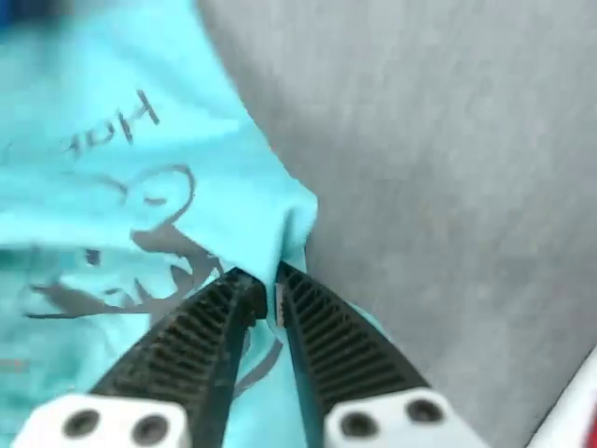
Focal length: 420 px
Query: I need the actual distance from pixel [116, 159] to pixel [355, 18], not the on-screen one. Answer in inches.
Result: 5.4 in.
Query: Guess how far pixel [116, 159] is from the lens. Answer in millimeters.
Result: 193 mm.
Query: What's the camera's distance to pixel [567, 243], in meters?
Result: 0.230 m.
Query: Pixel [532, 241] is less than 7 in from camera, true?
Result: No.
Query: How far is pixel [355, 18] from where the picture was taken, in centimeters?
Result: 21.8 cm.
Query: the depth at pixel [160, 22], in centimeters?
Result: 19.6 cm.
